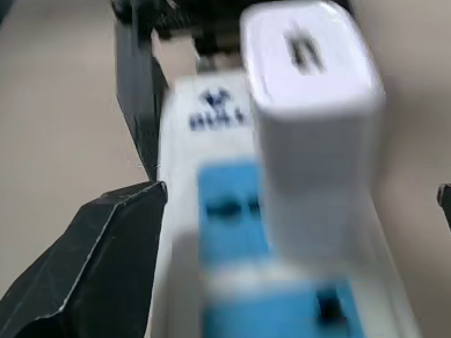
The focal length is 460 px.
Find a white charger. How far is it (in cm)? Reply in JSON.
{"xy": [314, 80], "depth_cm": 8.6}
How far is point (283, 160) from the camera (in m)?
0.088
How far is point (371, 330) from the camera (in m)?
0.093
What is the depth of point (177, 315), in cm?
9.7
